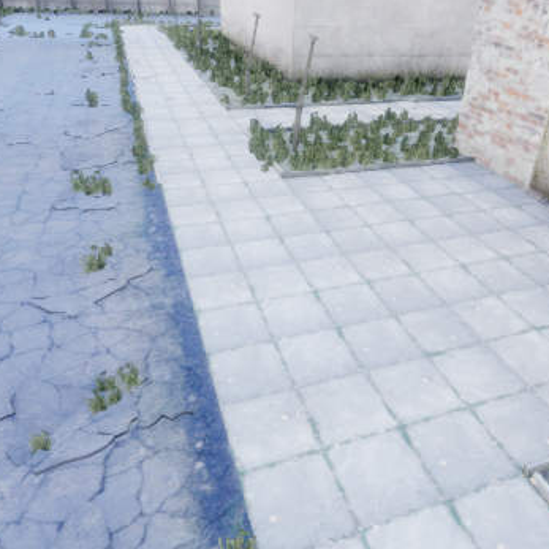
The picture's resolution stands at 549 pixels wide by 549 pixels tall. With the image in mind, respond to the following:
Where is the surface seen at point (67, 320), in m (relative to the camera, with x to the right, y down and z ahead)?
(-3.09, 0.64, 8.05)

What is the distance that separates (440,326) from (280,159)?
7606 mm

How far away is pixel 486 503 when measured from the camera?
214 inches

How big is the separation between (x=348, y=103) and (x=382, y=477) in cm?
1686

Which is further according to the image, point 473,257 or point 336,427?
point 473,257

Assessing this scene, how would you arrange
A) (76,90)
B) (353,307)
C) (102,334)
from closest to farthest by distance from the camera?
(102,334) → (353,307) → (76,90)

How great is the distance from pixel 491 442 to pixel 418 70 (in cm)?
2203

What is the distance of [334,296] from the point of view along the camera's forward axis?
28.1 ft

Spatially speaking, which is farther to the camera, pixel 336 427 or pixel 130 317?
pixel 130 317

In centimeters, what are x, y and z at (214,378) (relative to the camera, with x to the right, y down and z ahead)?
(-77, 134, 700)

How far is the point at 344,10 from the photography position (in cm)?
2133

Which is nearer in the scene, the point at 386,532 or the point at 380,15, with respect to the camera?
the point at 386,532

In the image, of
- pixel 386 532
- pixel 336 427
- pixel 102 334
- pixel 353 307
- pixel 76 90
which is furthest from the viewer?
pixel 76 90

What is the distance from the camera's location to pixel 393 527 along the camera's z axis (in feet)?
17.2

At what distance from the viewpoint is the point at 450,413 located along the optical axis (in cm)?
644

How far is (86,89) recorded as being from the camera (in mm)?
20732

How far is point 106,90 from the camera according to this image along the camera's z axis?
67.6 feet

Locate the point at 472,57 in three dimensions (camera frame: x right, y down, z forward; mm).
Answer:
(5735, -6303, 13663)

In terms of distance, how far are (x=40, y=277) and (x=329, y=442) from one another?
566cm

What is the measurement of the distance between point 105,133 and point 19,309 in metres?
9.09

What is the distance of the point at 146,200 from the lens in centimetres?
1173

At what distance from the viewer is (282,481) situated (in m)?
5.71

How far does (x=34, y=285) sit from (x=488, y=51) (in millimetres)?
12426
